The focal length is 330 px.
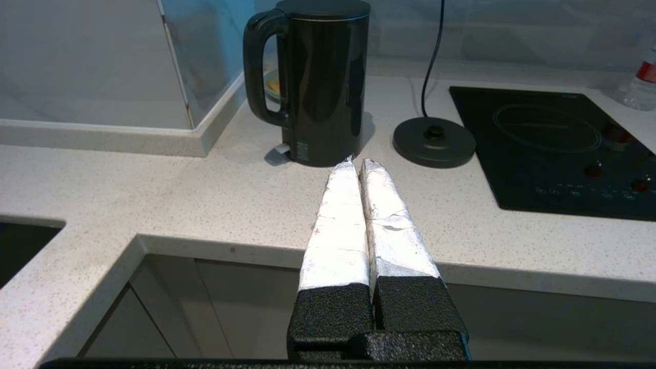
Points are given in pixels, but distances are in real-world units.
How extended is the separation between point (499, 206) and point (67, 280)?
55.1 centimetres

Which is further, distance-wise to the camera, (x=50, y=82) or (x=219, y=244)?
(x=50, y=82)

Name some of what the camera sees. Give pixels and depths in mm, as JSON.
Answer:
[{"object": "kettle", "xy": [323, 82], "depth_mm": 459}]

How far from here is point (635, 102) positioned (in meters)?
0.724

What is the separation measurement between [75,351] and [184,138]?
1.062 ft

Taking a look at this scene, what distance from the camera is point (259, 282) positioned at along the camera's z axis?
49.8 cm

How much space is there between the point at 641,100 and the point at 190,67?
934 millimetres

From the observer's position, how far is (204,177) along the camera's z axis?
518 mm

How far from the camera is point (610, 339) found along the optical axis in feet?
1.613

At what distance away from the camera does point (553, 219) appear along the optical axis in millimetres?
447

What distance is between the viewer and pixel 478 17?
76.3 centimetres

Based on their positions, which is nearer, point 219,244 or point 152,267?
point 219,244

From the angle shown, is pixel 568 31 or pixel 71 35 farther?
pixel 568 31

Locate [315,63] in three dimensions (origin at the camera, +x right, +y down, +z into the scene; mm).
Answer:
(-16, -171, 444)

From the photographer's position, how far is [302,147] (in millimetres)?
527

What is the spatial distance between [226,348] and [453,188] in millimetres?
539

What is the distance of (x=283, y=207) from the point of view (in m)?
0.467

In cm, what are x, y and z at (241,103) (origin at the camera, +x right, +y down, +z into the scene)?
(-18.6, -18.7, 71.4)
